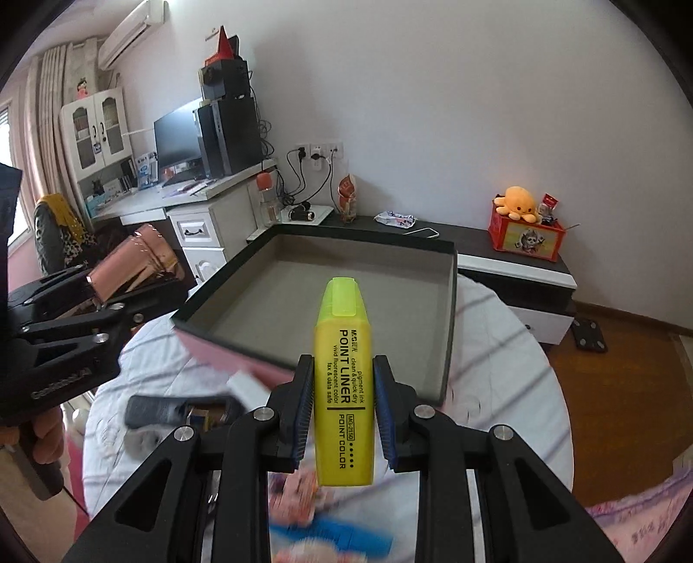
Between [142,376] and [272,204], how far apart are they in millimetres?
1032

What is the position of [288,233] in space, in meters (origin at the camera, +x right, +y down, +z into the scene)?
(-0.082, -0.100, 0.405)

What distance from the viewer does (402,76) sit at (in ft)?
2.702

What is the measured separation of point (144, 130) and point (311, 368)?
2.269 metres

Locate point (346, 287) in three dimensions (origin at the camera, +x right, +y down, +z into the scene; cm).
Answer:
(0.3, -0.5, 13.7)

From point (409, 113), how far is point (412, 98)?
74 mm

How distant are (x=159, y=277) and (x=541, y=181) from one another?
1.368m

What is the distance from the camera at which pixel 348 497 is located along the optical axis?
0.158 meters

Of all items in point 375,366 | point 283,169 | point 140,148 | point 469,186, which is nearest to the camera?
point 375,366

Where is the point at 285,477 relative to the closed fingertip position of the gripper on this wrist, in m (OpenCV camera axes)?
(-0.040, 0.092, 0.027)

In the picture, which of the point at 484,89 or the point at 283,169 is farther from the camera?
the point at 283,169

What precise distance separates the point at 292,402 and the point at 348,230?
1.047ft

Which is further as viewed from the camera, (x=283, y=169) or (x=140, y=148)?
(x=140, y=148)

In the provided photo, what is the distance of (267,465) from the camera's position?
0.063 meters

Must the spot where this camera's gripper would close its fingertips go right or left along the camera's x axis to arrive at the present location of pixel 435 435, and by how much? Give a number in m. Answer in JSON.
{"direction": "right", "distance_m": 0.025}

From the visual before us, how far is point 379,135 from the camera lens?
3.393 ft

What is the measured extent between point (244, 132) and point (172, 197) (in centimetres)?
44.0

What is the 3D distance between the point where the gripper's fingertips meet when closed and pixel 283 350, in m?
0.162

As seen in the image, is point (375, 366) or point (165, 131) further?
point (165, 131)

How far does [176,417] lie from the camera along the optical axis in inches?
8.00

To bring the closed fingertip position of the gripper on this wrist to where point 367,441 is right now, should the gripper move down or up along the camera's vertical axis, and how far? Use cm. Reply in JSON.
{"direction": "down", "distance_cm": 2.1}

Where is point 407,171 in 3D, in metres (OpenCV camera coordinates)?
(0.304, -0.575, 1.103)

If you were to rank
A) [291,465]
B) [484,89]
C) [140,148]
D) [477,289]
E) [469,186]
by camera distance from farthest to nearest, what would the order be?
[140,148] > [469,186] > [484,89] > [477,289] > [291,465]

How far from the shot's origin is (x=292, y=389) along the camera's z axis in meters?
0.087

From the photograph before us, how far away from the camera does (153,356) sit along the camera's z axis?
0.275 m

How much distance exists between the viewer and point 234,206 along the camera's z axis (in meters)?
1.041

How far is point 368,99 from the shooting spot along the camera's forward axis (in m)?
0.936
